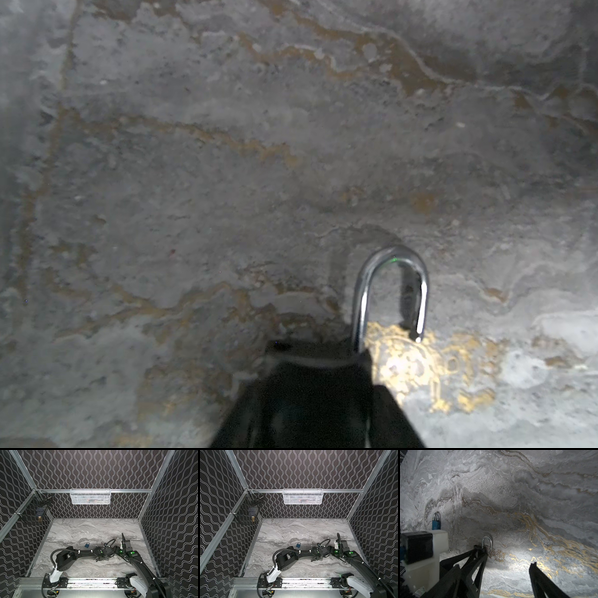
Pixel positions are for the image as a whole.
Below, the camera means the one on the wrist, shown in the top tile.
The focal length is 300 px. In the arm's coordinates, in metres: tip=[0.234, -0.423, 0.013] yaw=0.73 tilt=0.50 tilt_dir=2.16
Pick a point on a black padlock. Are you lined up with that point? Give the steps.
Black padlock: pixel (313, 402)
Going straight down, the gripper lands at: (315, 408)
Error right in the image ≈ -0.001 m
Error up in the image ≈ 0.006 m
Image right, in the arm's axes = (cos(yaw), sin(yaw)) = (cos(0.73), sin(0.73)) = (0.745, 0.667)
Image up, in the arm's axes = (-sin(yaw), cos(yaw)) = (-0.667, 0.745)
Move = error right · image right + error up · image up = -0.001 · (0.745, 0.667) + 0.006 · (-0.667, 0.745) = (-0.005, 0.004) m
Goal = tip + move = (0.234, -0.423) + (-0.005, 0.004) = (0.229, -0.419) m
Distance to move = √((-0.005)² + 0.004²) = 0.006 m
Lined up (within 0.02 m)? 0.006 < 0.02, so yes
